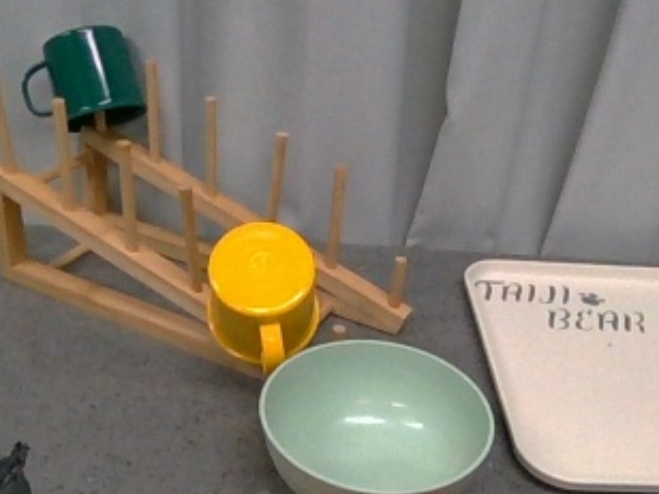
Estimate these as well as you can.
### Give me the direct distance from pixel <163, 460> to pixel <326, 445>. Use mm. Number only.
103

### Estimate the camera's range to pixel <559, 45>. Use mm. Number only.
727

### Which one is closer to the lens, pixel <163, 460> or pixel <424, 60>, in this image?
pixel <163, 460>

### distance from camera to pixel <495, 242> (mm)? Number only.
806

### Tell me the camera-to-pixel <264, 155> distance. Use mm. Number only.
764

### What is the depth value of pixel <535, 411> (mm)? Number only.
593

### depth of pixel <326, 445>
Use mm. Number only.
530

